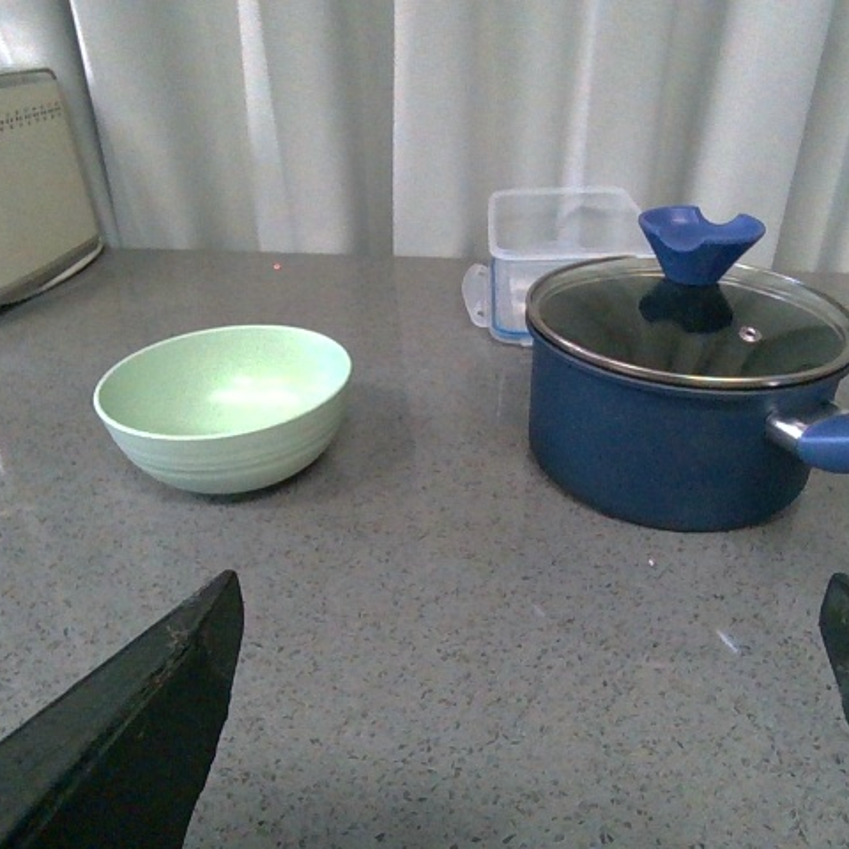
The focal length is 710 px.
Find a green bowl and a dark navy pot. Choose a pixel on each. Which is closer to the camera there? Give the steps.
Green bowl: at (225, 407), depth ≈ 44.2 cm
Dark navy pot: at (690, 398), depth ≈ 31.7 cm
Compare the depths: 31.7 < 44.2
Closer: dark navy pot
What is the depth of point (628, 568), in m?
0.339
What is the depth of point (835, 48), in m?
0.637
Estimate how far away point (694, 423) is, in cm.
32.3
